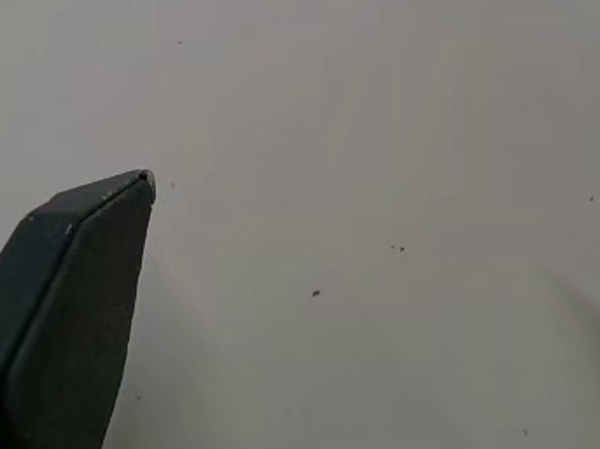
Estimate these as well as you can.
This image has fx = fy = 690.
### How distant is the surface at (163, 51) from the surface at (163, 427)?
My estimate is 12.2 cm.

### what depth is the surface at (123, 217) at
The camera is 9.0 cm from the surface at (123, 217).

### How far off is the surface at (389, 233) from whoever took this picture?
13.1 cm or so.

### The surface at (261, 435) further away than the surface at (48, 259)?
Yes.

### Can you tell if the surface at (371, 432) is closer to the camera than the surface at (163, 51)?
Yes.

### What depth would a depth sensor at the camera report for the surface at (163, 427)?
I'd say 9.5 cm.

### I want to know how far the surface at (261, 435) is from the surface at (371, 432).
It comes to 1.6 cm.

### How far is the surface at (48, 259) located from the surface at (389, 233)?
Close to 7.3 cm.

